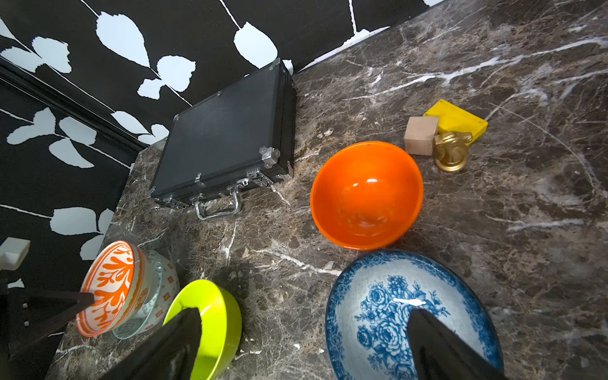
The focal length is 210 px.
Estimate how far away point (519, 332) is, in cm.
16.9
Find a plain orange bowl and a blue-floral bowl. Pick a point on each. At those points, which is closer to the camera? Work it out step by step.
Plain orange bowl: pixel (368, 187), depth: about 25.1 cm
Blue-floral bowl: pixel (393, 281), depth: about 20.6 cm
Depths: 20.6 < 25.1
Closer to the camera: blue-floral bowl
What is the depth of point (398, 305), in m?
0.204
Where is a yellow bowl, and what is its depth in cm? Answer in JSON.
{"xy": [201, 294], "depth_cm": 29.5}
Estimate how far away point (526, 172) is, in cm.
20.6
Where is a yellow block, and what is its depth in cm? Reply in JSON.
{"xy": [457, 120], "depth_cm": 24.1}
